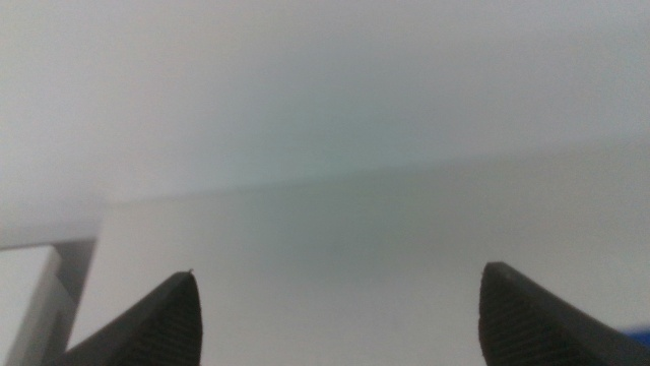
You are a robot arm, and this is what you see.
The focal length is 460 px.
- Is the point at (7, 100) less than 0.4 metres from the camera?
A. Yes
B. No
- B
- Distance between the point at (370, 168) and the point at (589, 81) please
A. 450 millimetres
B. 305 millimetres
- B
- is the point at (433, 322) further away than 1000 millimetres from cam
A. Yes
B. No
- B
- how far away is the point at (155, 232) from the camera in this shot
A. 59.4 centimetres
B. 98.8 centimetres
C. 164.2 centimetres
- A
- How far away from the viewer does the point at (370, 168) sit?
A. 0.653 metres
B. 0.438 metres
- A
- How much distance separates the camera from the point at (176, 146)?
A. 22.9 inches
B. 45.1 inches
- A
